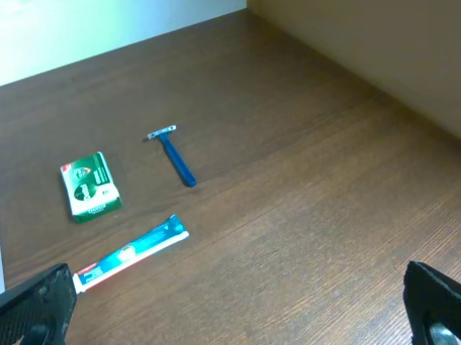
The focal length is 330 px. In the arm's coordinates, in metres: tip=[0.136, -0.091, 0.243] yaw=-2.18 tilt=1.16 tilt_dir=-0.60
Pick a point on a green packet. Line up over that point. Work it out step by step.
Green packet: pixel (93, 193)
Where the gripper would land: below the image
Offset right in the image ≈ -0.176 m
Offset up in the image ≈ 0.202 m
Image right, in the arm's axes = (cos(yaw), sin(yaw)) = (cos(-2.18), sin(-2.18)) = (-0.572, -0.820)
Image up, in the arm's axes = (-sin(yaw), cos(yaw)) = (0.820, -0.572)
Move = offset right × image right + offset up × image up = -0.176 × (-0.572, -0.820) + 0.202 × (0.820, -0.572) = (0.266, 0.029) m
New position = tip + move = (0.136, -0.091) + (0.266, 0.029) = (0.402, -0.062) m
Length of the move = √(0.266² + 0.029²) = 0.268 m
Lined up before moving (within 0.02 m)? 0.268 ≥ 0.02, so no
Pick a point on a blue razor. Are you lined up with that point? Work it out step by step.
Blue razor: pixel (160, 133)
Where the gripper would land: below the image
Offset right in the image ≈ -0.116 m
Offset up in the image ≈ 0.327 m
Image right, in the arm's axes = (cos(yaw), sin(yaw)) = (cos(-2.18), sin(-2.18)) = (-0.572, -0.820)
Image up, in the arm's axes = (-sin(yaw), cos(yaw)) = (0.820, -0.572)
Move = offset right × image right + offset up × image up = -0.116 × (-0.572, -0.820) + 0.327 × (0.820, -0.572) = (0.334, -0.092) m
New position = tip + move = (0.136, -0.091) + (0.334, -0.092) = (0.470, -0.183) m
Length of the move = √(0.334² + (-0.092)²) = 0.346 m
Lined up (within 0.02 m)? 0.346 ≥ 0.02, so no
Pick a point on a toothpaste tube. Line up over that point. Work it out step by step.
Toothpaste tube: pixel (169, 233)
Where the gripper would land: below the image
Offset right in the image ≈ -0.078 m
Offset up in the image ≈ 0.155 m
Image right, in the arm's axes = (cos(yaw), sin(yaw)) = (cos(-2.18), sin(-2.18)) = (-0.572, -0.820)
Image up, in the arm's axes = (-sin(yaw), cos(yaw)) = (0.820, -0.572)
Move = offset right × image right + offset up × image up = -0.078 × (-0.572, -0.820) + 0.155 × (0.820, -0.572) = (0.172, -0.025) m
New position = tip + move = (0.136, -0.091) + (0.172, -0.025) = (0.308, -0.116) m
Length of the move = √(0.172² + (-0.025)²) = 0.174 m
Lined up before moving (within 0.02 m)? 0.174 ≥ 0.02, so no
